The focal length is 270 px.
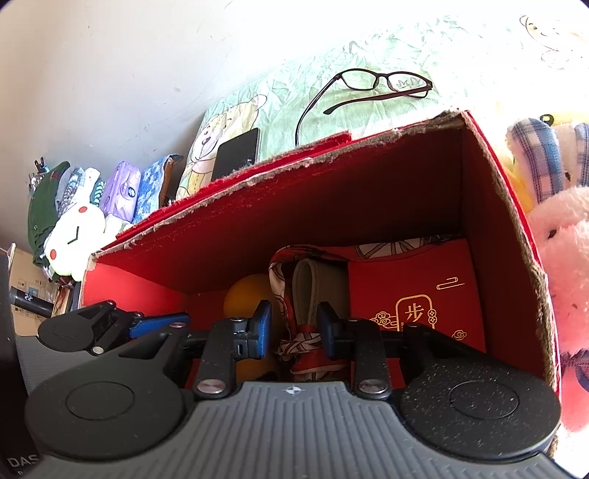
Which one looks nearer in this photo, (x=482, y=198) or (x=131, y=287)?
(x=482, y=198)

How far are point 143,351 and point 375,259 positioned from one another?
0.436ft

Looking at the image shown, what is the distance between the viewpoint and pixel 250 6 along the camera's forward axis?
0.313 meters

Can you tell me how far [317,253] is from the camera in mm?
171

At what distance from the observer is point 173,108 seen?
0.485 metres

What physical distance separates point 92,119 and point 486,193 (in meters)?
0.726

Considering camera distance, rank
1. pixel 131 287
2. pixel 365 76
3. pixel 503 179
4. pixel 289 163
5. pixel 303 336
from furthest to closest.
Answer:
pixel 365 76 → pixel 131 287 → pixel 303 336 → pixel 289 163 → pixel 503 179

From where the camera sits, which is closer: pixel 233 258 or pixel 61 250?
pixel 233 258

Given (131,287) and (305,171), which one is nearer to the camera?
(305,171)

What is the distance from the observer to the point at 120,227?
405 millimetres

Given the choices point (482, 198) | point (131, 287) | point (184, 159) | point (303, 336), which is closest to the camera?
point (482, 198)

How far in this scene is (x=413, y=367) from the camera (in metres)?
0.069

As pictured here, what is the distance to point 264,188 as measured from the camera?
12.3 centimetres

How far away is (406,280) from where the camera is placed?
0.147 meters

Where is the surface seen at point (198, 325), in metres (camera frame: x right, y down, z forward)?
(-0.096, 0.085, 0.255)

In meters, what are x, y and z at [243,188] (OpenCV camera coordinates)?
(-0.023, -0.024, 0.123)

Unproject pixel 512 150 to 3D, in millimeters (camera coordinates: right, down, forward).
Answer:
(112, -46, 103)

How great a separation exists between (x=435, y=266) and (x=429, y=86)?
0.230 metres

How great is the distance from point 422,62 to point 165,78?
448mm

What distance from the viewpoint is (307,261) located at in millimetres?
164

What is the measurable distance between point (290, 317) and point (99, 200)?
0.603 metres

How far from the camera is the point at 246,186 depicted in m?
0.122

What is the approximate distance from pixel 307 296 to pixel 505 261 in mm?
112
